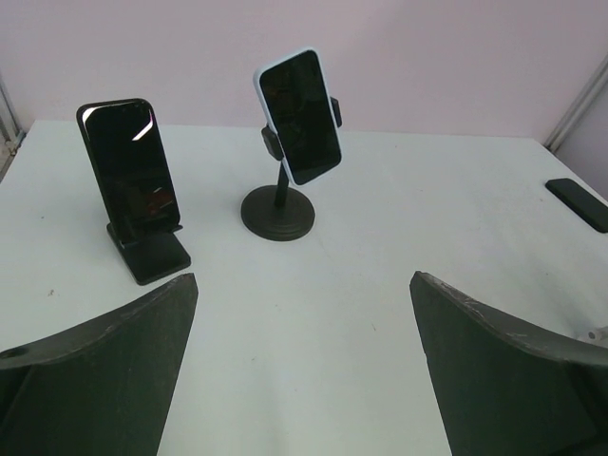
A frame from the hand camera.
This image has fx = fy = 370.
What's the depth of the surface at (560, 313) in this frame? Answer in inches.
20.6
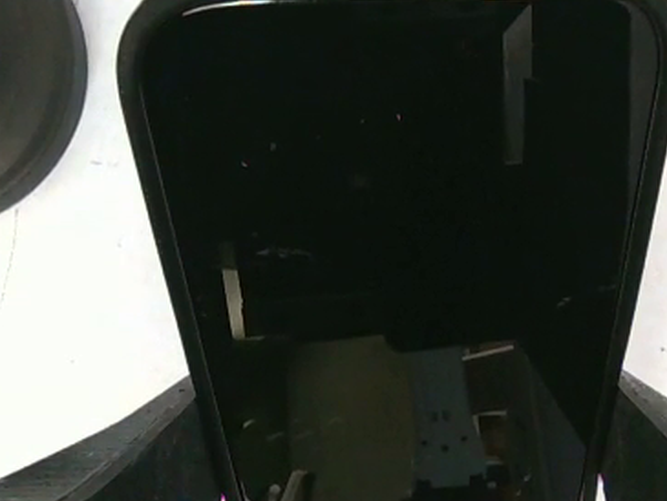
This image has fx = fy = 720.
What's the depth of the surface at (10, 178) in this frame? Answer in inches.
10.1
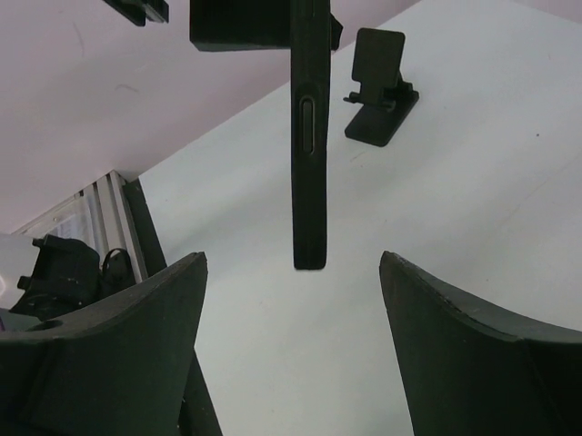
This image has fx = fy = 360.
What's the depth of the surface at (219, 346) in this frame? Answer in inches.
16.4
